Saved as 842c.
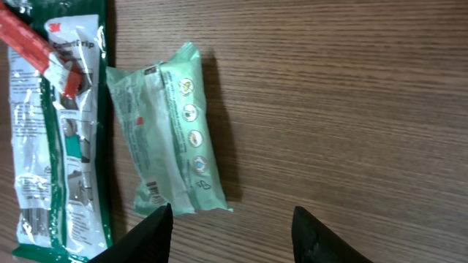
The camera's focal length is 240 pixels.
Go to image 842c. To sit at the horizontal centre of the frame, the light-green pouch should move right.
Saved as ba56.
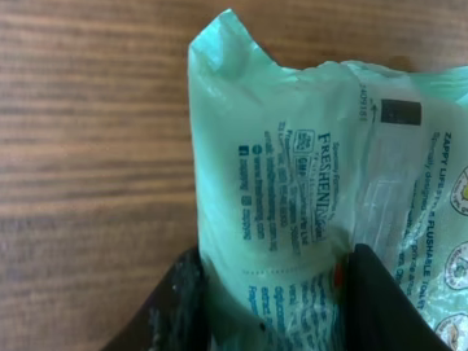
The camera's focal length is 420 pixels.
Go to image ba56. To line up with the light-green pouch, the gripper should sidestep right.
